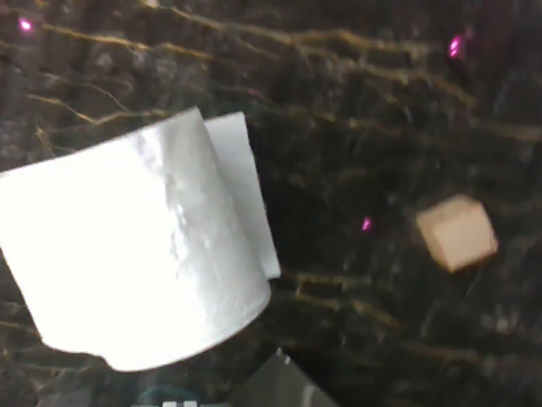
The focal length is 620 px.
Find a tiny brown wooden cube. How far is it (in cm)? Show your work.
Pixel: (453, 222)
Edges: (443, 201), (471, 263)
Size in pixels = sqrt((471 - 443)**2 + (263 - 201)**2) = 68 px
True size ~ 4.0 cm
Distance from the camera = focal length * true size / size in pixels = 620 * 4.0 / 68 = 36.5 cm
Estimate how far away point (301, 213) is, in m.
0.37
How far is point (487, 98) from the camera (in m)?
0.35
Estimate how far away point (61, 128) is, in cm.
36.5
